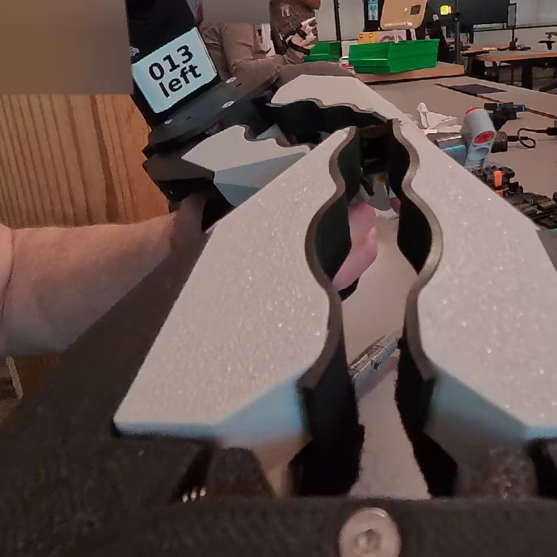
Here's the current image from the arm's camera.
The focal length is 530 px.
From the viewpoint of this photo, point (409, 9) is two thousand one hundred twenty-five millimetres away.
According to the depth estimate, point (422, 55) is one thousand seven hundred seventy-two millimetres from the camera.
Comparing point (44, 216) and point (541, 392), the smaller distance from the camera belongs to point (541, 392).
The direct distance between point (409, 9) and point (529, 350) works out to two thousand four hundred forty-eight millimetres.
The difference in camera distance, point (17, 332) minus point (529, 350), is three hundred sixty-five millimetres.
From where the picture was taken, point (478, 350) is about seventy-two millimetres away.
